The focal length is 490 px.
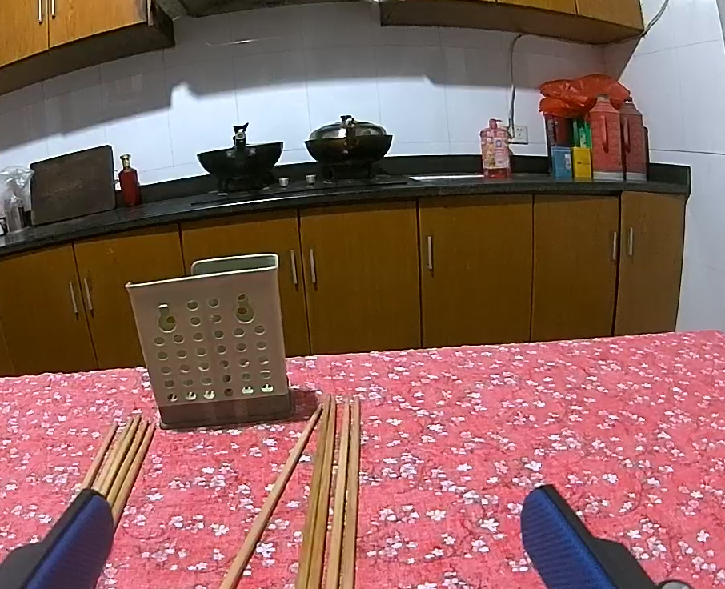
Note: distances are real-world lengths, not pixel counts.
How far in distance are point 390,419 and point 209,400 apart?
17.0cm

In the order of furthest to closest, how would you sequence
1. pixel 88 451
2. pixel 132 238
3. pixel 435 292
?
pixel 435 292
pixel 132 238
pixel 88 451

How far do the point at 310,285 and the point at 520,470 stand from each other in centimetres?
129.1

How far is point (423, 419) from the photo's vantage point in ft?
1.431

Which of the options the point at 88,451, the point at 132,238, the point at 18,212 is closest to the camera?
the point at 88,451

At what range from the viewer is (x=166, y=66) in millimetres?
1867

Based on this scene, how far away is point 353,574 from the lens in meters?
0.255

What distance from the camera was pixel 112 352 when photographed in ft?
5.066

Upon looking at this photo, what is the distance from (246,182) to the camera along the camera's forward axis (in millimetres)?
1703

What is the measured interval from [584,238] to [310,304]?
40.56 inches

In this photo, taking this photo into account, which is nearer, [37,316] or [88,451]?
[88,451]

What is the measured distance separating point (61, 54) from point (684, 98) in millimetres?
2513

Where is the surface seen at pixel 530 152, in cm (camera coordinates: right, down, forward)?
(79.2, -68.2, 216.6)

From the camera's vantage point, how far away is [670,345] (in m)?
0.583

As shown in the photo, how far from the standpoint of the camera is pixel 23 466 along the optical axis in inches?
14.02

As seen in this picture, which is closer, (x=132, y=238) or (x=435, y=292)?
(x=132, y=238)

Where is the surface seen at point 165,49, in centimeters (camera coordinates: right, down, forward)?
(-82.6, -110.6, 184.5)

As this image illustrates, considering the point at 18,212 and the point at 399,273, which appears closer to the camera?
the point at 399,273

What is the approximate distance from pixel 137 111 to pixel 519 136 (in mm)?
1714

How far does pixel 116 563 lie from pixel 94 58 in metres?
2.117

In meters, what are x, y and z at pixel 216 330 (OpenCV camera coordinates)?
(-0.127, 0.030, 0.416)

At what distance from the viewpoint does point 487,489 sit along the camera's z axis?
1.079ft

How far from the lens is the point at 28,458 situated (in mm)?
370
